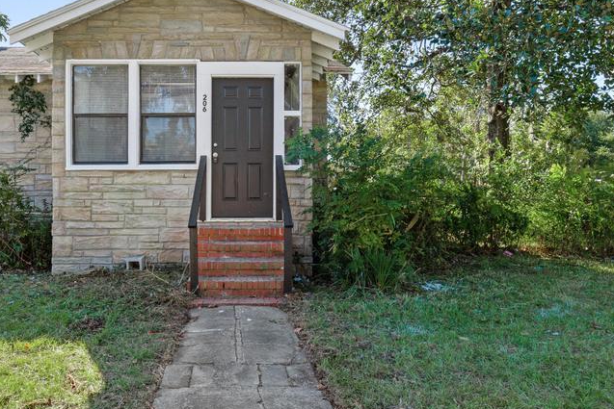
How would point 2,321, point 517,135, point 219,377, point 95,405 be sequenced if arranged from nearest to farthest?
1. point 95,405
2. point 219,377
3. point 2,321
4. point 517,135

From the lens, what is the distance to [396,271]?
5.93 m

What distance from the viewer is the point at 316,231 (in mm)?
6344

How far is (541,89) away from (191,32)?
20.5 ft

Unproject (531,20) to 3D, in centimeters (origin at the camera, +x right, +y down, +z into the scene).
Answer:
(331, -278, 756)

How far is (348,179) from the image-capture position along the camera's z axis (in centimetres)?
577

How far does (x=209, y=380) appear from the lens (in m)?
3.21

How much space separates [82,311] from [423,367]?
10.2 ft

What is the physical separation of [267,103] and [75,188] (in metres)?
2.80

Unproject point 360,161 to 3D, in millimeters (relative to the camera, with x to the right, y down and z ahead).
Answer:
(595, -514, 5705)

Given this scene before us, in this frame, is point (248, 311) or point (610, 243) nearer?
point (248, 311)

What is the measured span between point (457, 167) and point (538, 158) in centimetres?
251

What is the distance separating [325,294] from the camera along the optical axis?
550 centimetres

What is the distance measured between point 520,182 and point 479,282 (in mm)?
2630

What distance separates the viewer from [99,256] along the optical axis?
245 inches

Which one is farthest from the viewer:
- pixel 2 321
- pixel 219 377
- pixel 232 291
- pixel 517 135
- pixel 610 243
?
pixel 517 135

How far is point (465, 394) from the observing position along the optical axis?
315cm

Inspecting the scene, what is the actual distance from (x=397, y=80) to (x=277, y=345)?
7.73 metres

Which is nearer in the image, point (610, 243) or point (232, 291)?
point (232, 291)

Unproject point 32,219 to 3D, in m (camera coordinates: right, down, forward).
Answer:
(-4.12, 0.24, 6.81)

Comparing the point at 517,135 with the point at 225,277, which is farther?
the point at 517,135

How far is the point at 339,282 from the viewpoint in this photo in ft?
19.4

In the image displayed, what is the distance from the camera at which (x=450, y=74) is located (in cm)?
970
